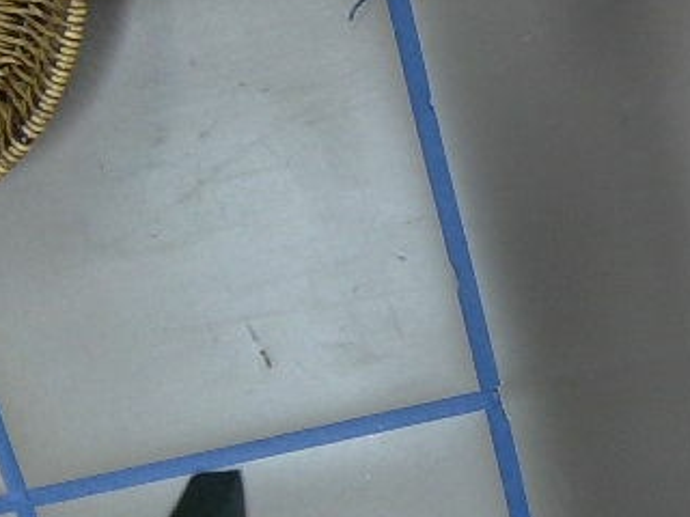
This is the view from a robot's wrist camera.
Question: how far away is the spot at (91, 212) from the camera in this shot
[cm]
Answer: 47.4 cm.

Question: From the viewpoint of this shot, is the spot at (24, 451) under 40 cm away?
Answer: Nope.

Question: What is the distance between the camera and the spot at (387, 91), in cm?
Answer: 44.1 cm.

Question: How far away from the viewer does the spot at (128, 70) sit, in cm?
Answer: 45.1 cm.

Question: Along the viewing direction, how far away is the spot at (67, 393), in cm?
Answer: 50.2 cm.

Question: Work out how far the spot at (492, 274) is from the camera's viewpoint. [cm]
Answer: 46.0 cm.

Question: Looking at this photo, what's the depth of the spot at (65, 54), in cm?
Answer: 41.1 cm.

